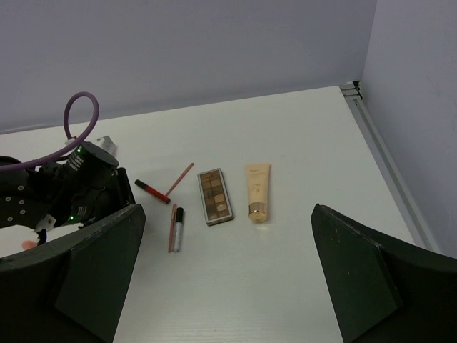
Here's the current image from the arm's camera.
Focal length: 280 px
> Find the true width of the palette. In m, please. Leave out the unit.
0.049
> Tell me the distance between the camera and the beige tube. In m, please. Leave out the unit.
0.563
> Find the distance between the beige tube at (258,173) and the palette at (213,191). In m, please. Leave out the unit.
0.097
